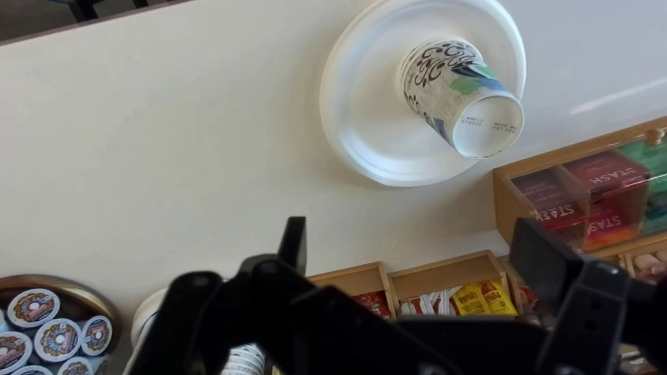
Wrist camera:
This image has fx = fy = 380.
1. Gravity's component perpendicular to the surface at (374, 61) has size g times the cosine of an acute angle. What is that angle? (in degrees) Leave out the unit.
2
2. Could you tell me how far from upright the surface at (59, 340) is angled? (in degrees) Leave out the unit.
5
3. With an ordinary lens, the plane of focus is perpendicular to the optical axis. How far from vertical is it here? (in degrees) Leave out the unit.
56
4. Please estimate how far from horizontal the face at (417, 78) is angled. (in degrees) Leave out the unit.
84
